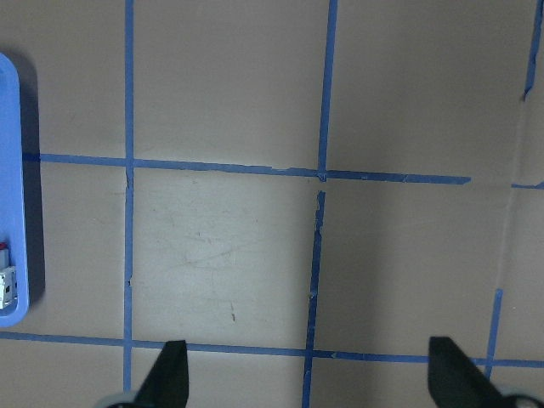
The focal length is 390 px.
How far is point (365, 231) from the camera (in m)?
0.50
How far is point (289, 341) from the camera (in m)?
0.52
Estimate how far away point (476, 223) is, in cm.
49.7
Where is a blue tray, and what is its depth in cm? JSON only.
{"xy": [12, 195], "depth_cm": 48.4}
